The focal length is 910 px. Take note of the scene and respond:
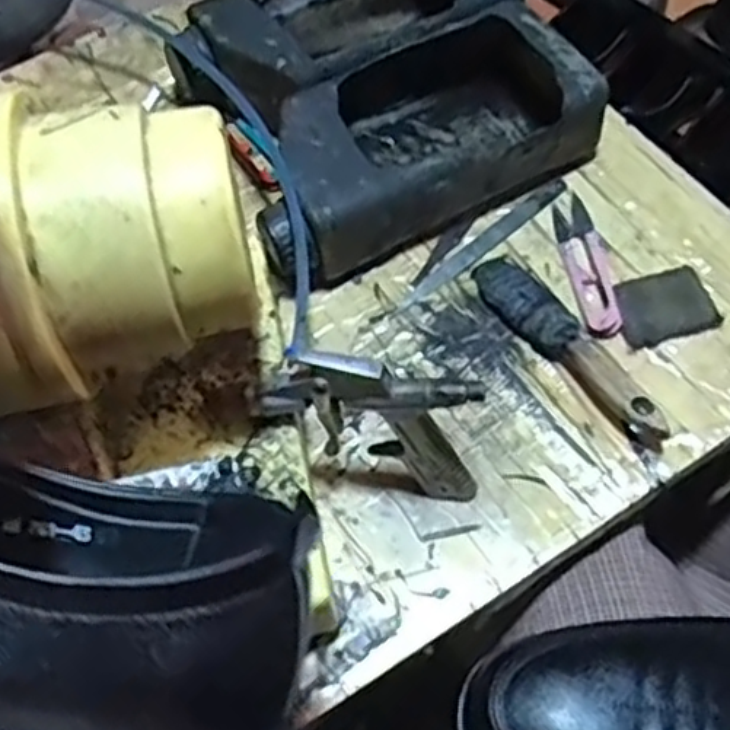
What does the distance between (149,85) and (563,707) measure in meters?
0.490

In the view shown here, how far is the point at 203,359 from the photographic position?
1.533 feet

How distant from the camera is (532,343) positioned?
52.0 cm

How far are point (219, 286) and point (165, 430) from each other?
0.405 ft

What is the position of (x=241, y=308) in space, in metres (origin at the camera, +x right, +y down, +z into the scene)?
(-0.049, -0.022, 0.361)

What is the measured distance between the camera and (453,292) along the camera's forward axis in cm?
54.6

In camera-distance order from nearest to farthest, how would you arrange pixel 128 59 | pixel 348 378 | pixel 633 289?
pixel 348 378 → pixel 633 289 → pixel 128 59

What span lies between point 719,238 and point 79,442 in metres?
0.391

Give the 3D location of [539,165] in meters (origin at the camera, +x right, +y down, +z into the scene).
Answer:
(0.110, -0.125, 0.568)

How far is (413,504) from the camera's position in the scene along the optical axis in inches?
18.79

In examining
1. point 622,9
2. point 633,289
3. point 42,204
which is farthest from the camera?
point 622,9

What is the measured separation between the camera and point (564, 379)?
50.9 centimetres

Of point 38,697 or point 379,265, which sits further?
point 379,265

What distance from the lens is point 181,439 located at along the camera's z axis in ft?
1.455

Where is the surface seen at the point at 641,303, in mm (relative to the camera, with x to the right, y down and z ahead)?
(160, -35, 522)

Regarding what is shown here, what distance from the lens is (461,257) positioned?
0.560 m

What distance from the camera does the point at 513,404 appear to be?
19.90 inches

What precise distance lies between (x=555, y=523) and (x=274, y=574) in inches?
8.61

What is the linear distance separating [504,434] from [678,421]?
0.308 feet

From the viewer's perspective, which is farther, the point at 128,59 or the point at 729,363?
the point at 128,59

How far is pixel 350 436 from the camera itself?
1.645ft

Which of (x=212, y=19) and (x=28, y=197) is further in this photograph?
(x=212, y=19)
